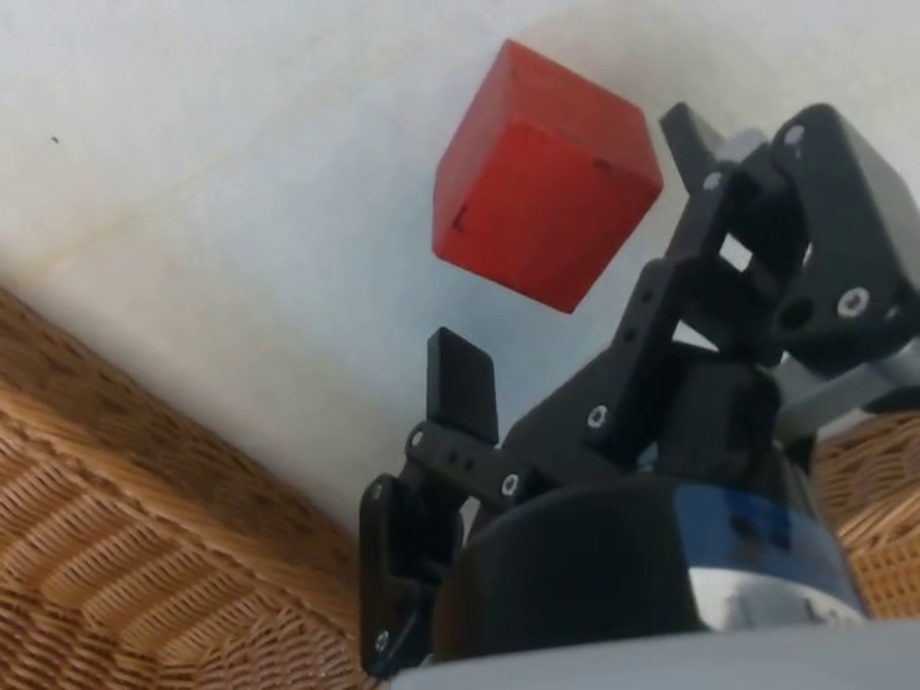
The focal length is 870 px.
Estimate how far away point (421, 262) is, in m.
0.314
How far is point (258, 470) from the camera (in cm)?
38.4
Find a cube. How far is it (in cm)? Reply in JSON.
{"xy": [545, 176], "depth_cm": 22.6}
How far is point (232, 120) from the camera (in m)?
0.280
